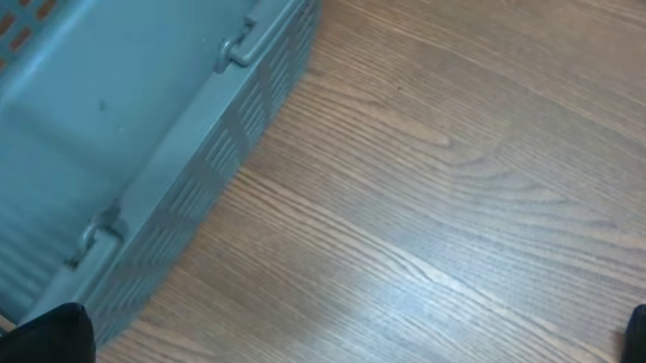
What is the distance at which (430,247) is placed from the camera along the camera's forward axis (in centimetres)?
48.5

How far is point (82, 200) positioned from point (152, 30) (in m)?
0.180

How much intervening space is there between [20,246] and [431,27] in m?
0.455

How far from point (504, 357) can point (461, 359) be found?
0.041 meters

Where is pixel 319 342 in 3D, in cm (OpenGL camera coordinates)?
(-0.3, -14.8, -47.1)

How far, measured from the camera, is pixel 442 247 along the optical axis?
0.485 meters

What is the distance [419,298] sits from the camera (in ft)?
1.564

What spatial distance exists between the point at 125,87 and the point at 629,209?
1.701 feet

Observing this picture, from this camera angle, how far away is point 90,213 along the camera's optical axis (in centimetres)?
47.9

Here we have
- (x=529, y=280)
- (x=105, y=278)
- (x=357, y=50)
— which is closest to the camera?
(x=105, y=278)

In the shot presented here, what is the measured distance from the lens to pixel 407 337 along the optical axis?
1.544 ft

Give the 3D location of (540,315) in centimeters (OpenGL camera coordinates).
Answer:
(20.8, -12.8, -47.3)

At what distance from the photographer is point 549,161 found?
500 mm

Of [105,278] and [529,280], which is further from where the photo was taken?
[529,280]

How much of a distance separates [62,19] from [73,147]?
0.132 metres

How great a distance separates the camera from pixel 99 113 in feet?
1.628

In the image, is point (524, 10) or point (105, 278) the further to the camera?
point (524, 10)

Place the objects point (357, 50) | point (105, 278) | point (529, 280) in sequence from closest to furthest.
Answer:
point (105, 278)
point (529, 280)
point (357, 50)

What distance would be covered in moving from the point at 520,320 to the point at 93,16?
1.700ft

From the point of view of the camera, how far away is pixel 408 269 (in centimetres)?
48.1

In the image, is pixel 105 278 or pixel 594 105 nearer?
pixel 105 278

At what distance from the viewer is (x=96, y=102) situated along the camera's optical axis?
49.8 cm

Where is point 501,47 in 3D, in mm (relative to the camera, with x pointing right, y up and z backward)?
(192, 144, -522)
